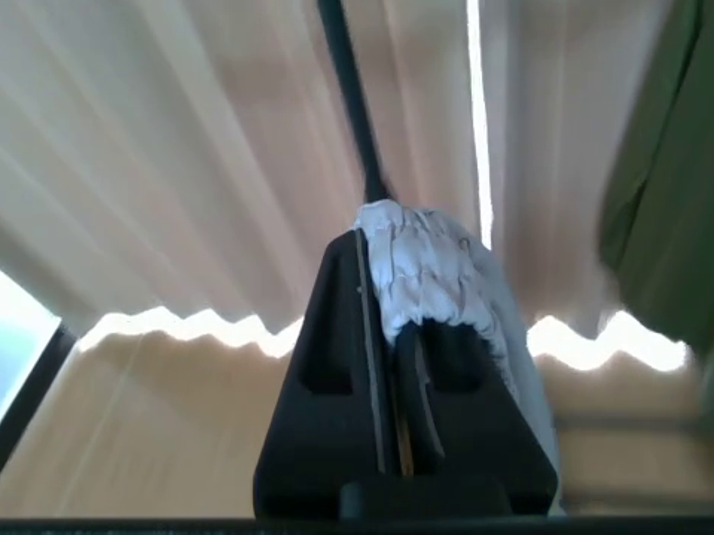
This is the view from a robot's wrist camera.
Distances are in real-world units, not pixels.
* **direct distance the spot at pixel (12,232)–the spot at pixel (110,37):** 71.4 cm
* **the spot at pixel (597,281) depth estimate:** 90.6 cm
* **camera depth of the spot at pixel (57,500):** 125.8 cm
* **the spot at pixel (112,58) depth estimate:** 68.1 cm
